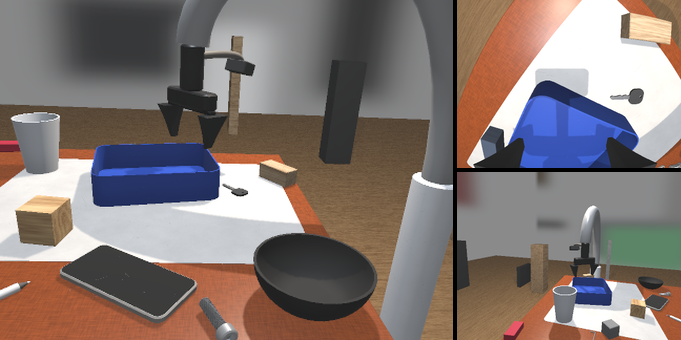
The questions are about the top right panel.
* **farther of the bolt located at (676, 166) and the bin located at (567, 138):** the bolt
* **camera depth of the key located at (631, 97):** 21.1 centimeters
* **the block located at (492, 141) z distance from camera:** 19.6 centimeters
